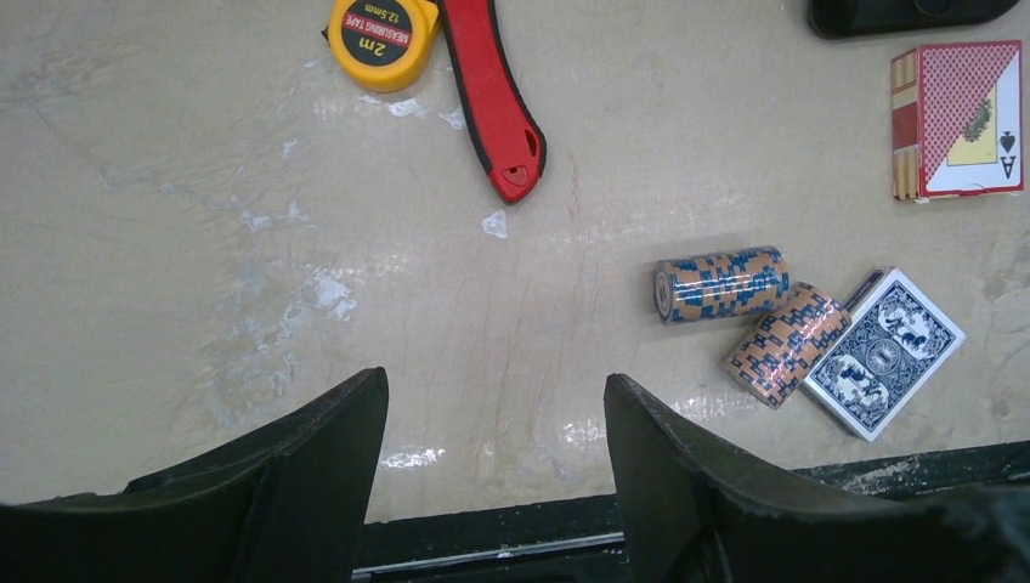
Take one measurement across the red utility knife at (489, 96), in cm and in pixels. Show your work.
Physical span ≈ 3.3 cm
Opposite edges: (463, 106), (516, 87)
Span in the image = √((516 - 463)² + (106 - 87)²) = 56 px
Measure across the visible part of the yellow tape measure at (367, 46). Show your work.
Physical span ≈ 5.6 cm
Opposite edges: (330, 46), (430, 46)
Span in the image = 430 - 330 = 100 px
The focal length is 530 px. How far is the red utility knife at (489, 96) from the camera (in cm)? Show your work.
Distance from the camera = focal length · physical span / span in the image = 530 · 3.3 / 56 = 31.2 cm
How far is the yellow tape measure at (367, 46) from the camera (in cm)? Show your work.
Distance from the camera = focal length · physical span / span in the image = 530 · 5.6 / 100 = 29.7 cm
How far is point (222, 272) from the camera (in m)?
0.32
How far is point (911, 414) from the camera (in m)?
0.34
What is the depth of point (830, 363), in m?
0.32
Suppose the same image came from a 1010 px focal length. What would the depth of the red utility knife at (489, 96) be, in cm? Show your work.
Distance from the camera = focal length · physical span / span in the image = 1010 · 3.3 / 56 = 59.5 cm
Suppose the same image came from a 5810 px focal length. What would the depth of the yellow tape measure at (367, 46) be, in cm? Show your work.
Distance from the camera = focal length · physical span / span in the image = 5810 · 5.6 / 100 = 325.4 cm
